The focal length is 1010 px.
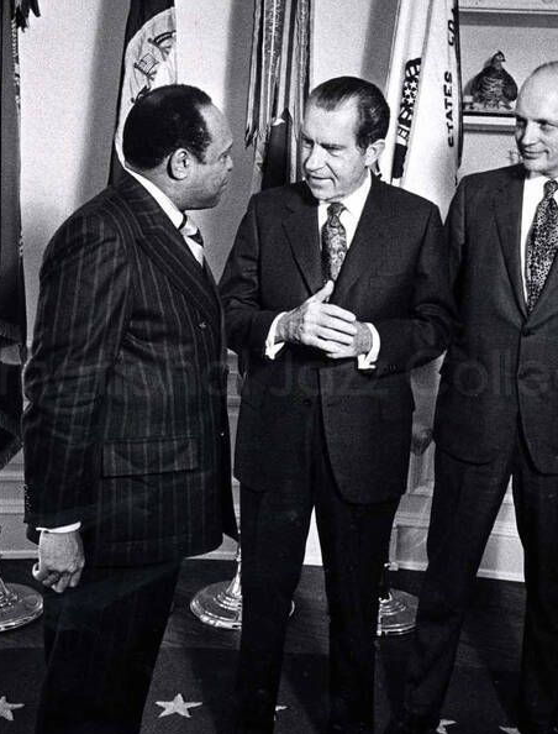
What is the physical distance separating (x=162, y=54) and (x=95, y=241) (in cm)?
164

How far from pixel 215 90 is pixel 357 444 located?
1.81 metres

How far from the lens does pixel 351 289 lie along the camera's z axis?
211cm

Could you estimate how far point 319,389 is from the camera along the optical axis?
208cm

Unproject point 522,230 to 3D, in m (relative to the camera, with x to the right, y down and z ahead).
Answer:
(0.55, -0.31, 2.26)

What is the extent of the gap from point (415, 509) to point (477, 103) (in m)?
1.43

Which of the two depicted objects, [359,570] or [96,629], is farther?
[359,570]

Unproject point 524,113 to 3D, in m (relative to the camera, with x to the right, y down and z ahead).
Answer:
(0.53, -0.55, 2.18)

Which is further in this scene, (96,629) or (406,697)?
(406,697)

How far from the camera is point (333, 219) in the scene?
2.16 m

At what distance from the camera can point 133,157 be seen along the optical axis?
1.75 meters

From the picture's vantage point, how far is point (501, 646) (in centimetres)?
300

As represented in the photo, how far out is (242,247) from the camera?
224cm

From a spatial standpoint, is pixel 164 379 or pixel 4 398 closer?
pixel 164 379

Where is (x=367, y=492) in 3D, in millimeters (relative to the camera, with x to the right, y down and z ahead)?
(183, 259, 2085)

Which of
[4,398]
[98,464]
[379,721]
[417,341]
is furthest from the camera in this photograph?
[4,398]

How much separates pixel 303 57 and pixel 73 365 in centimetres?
176

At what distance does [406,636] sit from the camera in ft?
10.1

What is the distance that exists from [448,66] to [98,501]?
1922mm

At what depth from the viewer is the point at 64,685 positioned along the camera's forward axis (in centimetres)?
171

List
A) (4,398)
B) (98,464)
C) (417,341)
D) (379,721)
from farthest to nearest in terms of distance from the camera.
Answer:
(4,398), (379,721), (417,341), (98,464)

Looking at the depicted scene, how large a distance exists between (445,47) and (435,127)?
246 millimetres

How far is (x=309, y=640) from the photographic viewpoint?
3.03 meters
